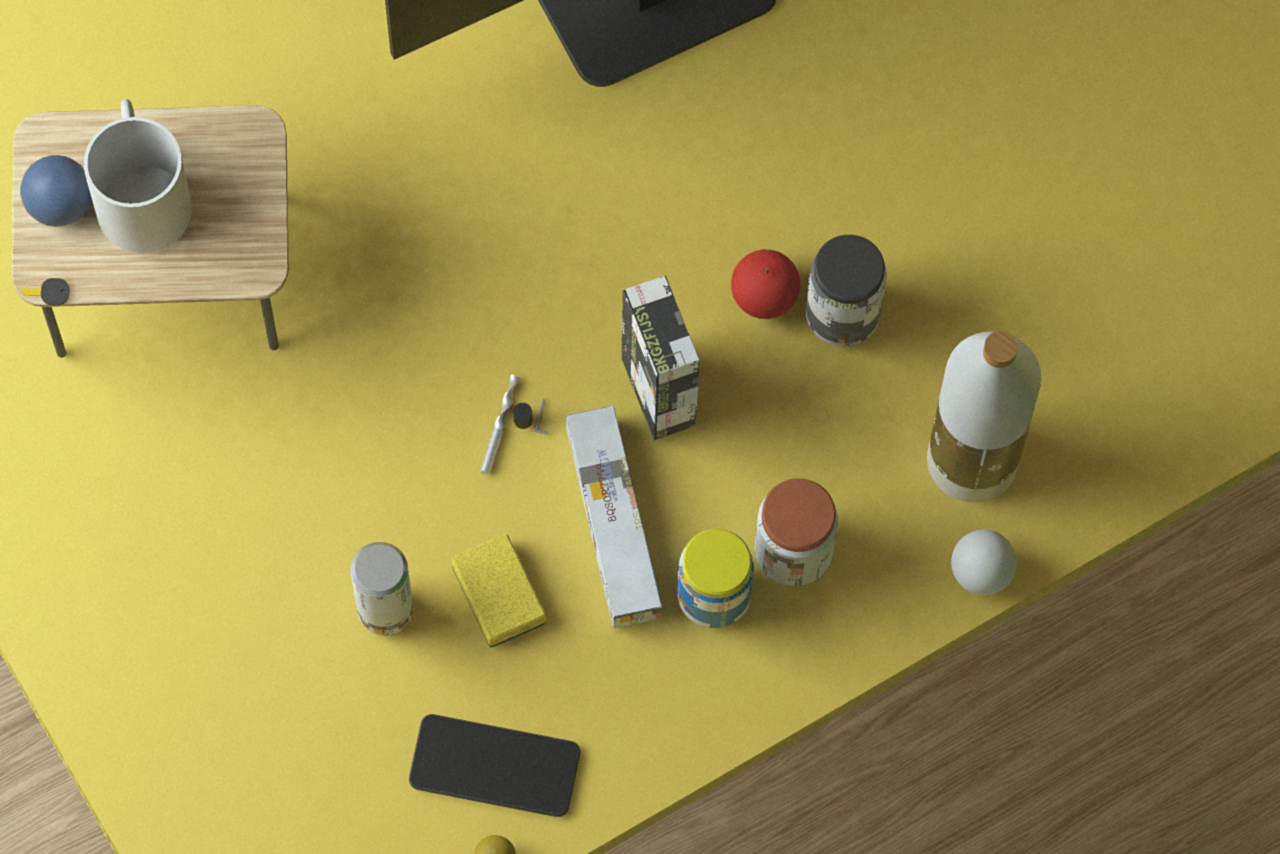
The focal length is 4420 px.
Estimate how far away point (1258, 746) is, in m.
5.04
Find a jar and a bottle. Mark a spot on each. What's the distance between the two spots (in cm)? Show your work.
Jar: at (796, 532), depth: about 410.9 cm
Bottle: at (983, 416), depth: about 402.0 cm
Offset in the image plane: about 19.9 cm
Depth offset = 410.9 - 402.0 = 8.9 cm
Total distance = sqrt(offset in the image plane^2 + depth offset^2) = sqrt(19.9^2 + 8.9^2) = 21.8 cm
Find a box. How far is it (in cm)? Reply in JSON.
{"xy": [659, 357], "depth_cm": 409.1}
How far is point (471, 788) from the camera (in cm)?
413.4
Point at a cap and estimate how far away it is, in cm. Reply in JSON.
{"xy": [522, 415], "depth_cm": 423.9}
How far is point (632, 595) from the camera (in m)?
4.17
